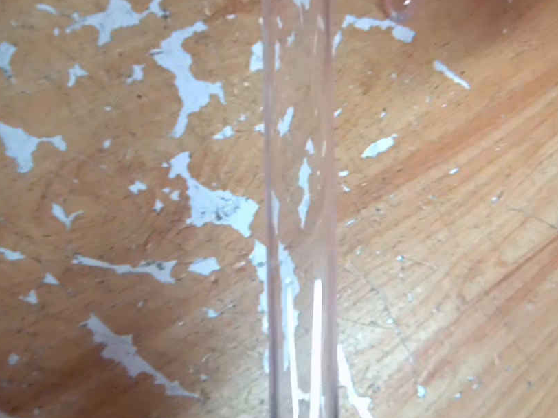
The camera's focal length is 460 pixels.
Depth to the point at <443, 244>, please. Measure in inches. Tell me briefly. Seen from the camera, the point at <443, 244> lies at a depth of 6.9 inches.
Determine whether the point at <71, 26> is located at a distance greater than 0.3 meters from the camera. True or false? False.
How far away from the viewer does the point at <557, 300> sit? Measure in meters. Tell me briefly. The distance from the camera to the point at <557, 300> is 0.192 meters.
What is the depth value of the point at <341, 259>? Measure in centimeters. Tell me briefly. The range from the camera to the point at <341, 259> is 16.0 centimeters.
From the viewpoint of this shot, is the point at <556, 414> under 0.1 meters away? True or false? False.
